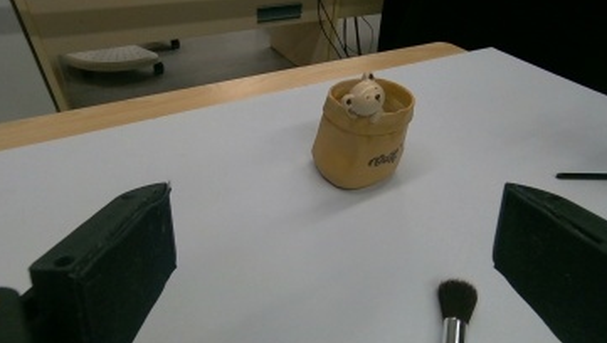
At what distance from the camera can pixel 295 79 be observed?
55.2cm

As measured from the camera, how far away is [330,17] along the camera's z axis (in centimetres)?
168.8

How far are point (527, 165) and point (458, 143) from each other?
0.235 feet

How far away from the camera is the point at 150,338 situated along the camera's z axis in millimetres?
216

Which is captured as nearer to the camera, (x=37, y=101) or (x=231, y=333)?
(x=231, y=333)

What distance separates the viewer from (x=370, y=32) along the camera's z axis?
2.015m

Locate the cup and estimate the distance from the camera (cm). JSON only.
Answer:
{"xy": [364, 135], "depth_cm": 29.9}

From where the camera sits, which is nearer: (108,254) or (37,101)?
(108,254)

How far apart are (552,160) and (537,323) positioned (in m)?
0.222

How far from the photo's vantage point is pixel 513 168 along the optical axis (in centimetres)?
38.1

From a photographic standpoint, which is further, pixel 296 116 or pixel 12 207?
pixel 296 116

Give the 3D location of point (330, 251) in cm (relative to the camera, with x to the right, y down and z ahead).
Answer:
(2.0, 6.1, 27.9)

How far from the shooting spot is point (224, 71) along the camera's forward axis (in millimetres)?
1940

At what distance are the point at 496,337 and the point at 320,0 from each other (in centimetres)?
162.6

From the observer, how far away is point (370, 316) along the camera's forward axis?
0.238m

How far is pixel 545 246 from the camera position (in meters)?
0.077

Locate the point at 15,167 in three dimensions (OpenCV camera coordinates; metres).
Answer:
(-0.265, -0.004, 0.329)

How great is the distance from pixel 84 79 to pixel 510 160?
1.941m
